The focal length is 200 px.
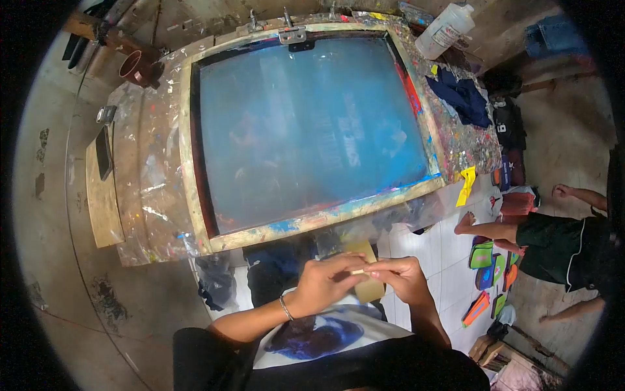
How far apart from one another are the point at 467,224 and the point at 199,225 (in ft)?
5.32

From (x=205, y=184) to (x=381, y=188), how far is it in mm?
360

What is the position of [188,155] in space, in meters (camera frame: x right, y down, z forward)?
(-0.254, -0.075, 0.321)

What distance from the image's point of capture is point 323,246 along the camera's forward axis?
405 mm

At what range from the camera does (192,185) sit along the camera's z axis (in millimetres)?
324

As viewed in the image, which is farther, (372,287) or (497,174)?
(497,174)

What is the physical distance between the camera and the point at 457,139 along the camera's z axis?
17.10 inches

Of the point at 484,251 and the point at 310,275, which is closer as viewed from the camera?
the point at 310,275

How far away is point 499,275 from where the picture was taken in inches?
51.71

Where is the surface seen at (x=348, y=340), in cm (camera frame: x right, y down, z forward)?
(4.0, 19.9, 21.9)

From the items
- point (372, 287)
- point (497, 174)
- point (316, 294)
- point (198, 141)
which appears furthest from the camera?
point (497, 174)

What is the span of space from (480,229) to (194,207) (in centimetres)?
187.7

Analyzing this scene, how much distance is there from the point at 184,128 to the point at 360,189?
1.250 ft

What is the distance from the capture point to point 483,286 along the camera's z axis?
4.136 ft

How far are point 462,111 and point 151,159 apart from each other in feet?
2.77

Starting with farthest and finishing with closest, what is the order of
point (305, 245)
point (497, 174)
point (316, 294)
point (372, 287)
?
point (497, 174), point (305, 245), point (372, 287), point (316, 294)

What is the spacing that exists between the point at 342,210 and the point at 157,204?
16.35 inches

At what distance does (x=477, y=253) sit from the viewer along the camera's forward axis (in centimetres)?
124.5

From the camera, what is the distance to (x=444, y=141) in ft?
1.41

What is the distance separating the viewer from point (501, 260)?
1291 millimetres

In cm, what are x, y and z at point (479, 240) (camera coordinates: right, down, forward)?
(135.8, 38.5, 125.6)

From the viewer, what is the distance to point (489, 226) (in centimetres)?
128.2
